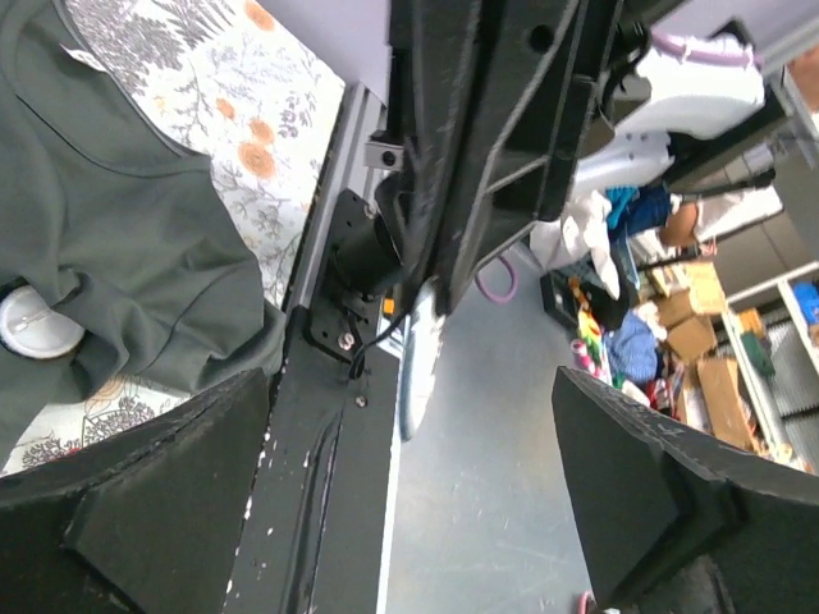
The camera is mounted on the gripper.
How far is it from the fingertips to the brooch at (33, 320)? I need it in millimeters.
256mm

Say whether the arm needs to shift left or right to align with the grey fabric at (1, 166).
left

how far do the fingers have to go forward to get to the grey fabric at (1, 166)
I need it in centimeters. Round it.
18cm

